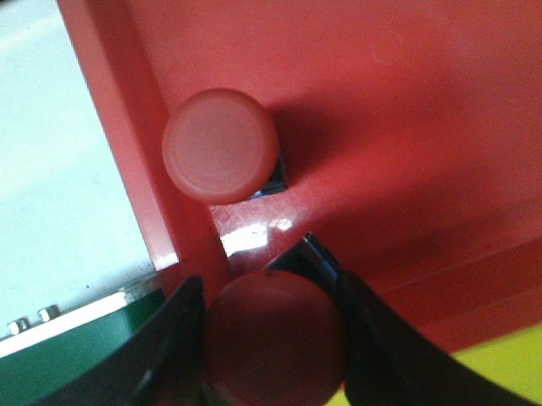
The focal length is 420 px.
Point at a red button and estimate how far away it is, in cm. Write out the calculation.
Pixel: (221, 143)
Endpoints: (163, 146), (278, 146)
Apparent size = 278 - 163 = 115 px
Physical size ≈ 3.9 cm
Depth = focal length * physical size / apparent size = 420 * 3.9 / 115 = 14.2 cm
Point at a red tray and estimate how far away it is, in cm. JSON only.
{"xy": [405, 103], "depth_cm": 20.3}
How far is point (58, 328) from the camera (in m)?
0.150
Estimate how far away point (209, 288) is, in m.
0.188
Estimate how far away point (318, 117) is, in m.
0.209
